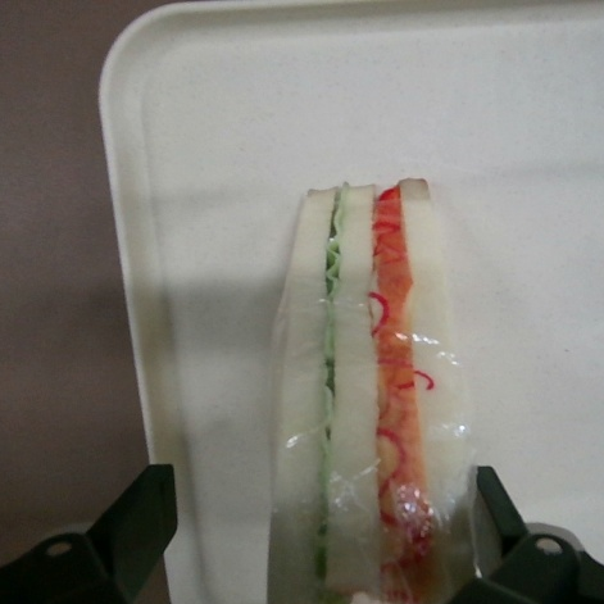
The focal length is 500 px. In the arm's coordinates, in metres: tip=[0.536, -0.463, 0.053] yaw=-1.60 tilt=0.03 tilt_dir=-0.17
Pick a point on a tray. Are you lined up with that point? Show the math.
Tray: pixel (587, 137)
Going straight down, the gripper lands at: (325, 473)
Gap right in the picture ≈ 0.103 m
Gap up in the picture ≈ 0.116 m
Picture right, in the arm's axes = (cos(yaw), sin(yaw)) = (cos(-1.60), sin(-1.60)) = (-0.029, -1.000)
Picture up, in the arm's axes = (-sin(yaw), cos(yaw)) = (1.000, -0.029)
Move = gap right × picture right + gap up × picture up = 0.103 × (-0.029, -1.000) + 0.116 × (1.000, -0.029) = (0.113, -0.106) m
Goal = tip + move = (0.536, -0.463) + (0.113, -0.106) = (0.649, -0.569) m
Distance to move = √(0.113² + (-0.106)²) = 0.155 m
Lined up (within 0.02 m)? 0.155 ≥ 0.02, so no
